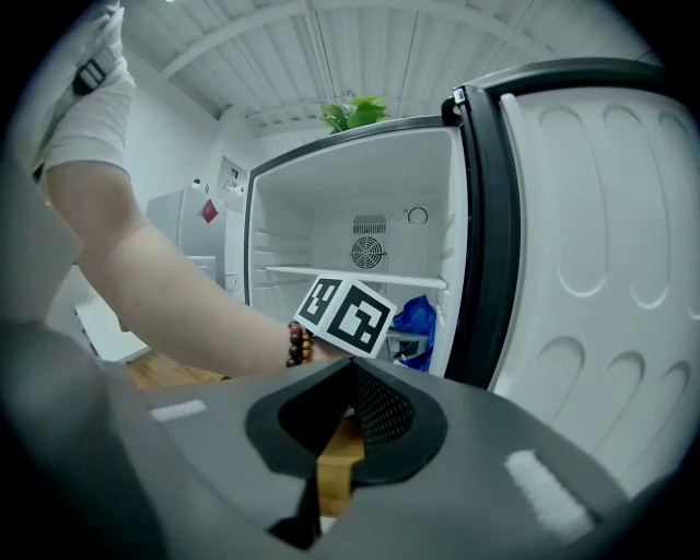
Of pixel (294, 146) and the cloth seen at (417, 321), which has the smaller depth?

cloth seen at (417, 321)

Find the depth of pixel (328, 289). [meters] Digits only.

0.169

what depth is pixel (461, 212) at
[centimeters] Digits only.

15.5

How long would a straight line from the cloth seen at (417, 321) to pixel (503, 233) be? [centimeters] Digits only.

20.2

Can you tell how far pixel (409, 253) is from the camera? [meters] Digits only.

0.376

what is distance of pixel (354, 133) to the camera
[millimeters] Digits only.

194

